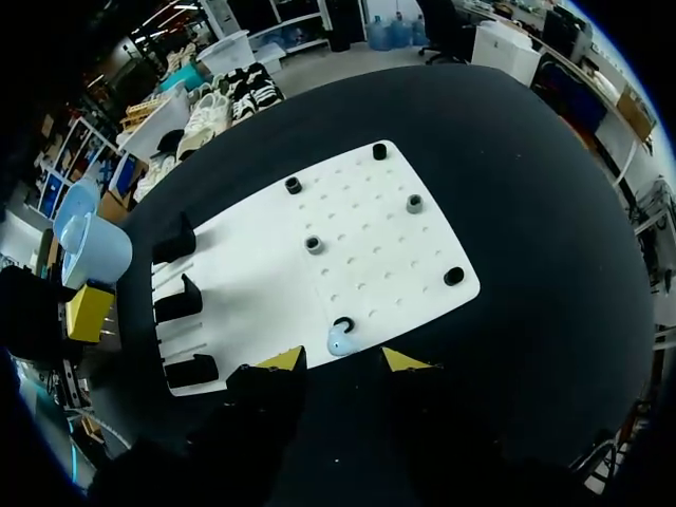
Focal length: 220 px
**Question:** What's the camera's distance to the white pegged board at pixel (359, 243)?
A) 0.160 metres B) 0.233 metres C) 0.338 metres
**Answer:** A) 0.160 metres

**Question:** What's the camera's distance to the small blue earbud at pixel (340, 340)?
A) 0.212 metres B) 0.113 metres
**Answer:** B) 0.113 metres

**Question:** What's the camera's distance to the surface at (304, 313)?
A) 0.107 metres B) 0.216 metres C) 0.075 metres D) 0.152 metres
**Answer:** D) 0.152 metres

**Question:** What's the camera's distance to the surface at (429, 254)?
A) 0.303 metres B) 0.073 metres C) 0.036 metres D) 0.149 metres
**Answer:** D) 0.149 metres

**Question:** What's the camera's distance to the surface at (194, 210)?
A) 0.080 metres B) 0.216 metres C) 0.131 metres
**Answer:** B) 0.216 metres

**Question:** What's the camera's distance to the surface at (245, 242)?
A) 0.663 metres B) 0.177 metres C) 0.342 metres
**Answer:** B) 0.177 metres

